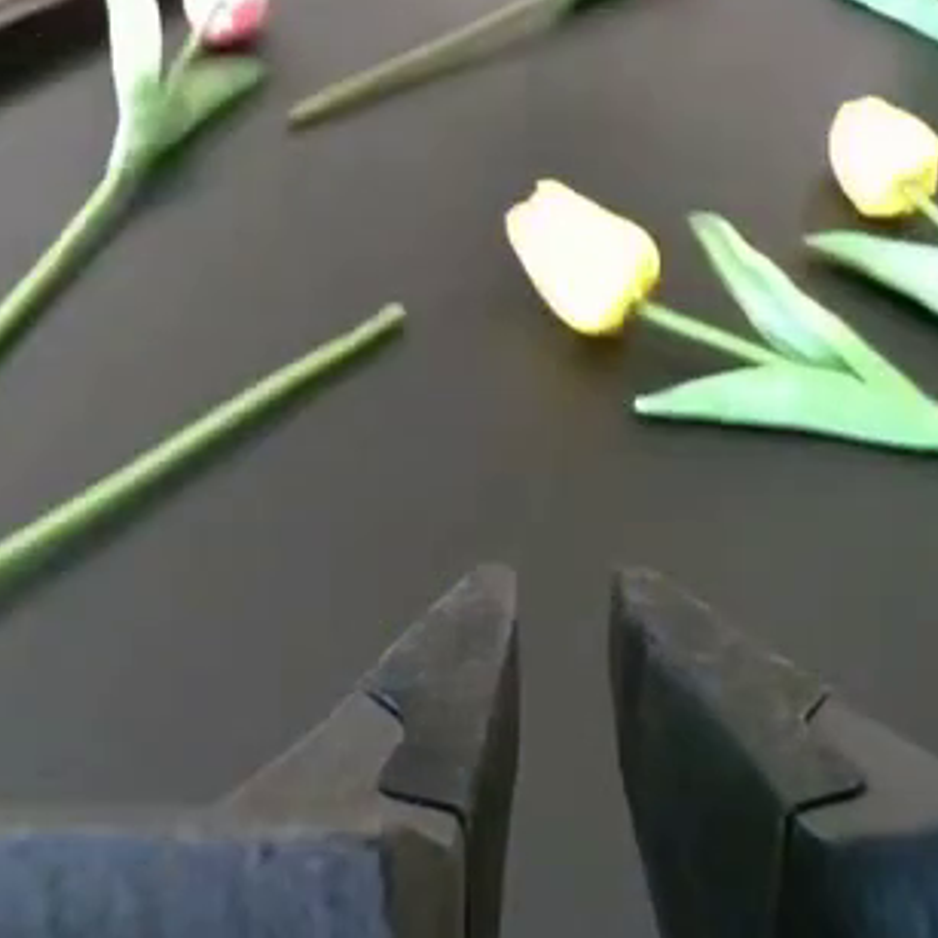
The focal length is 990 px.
The longest measurement of the yellow tulips is around 4.6 cm.
A gripper closing on the yellow tulips needs an opening of about 3.0 cm.
